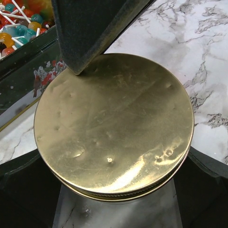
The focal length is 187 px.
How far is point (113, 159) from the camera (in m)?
0.08
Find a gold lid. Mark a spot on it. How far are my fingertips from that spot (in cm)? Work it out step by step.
Where the fingertips would meet: pixel (118, 140), depth ≈ 14.9 cm
Gold lid: pixel (115, 126), depth ≈ 9.1 cm
Ahead = object depth - fingertip depth = 9.1 - 14.9 = -5.8 cm
Right of the fingertips ≈ 0.1 cm
Down from the fingertips ≈ -1.4 cm
Total distance = √(ahead² + right² + down²) = √((-5.8)² + 0.1² + (-1.4)²) = 6.0 cm
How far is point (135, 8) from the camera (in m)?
0.07
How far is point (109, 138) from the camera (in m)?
0.09
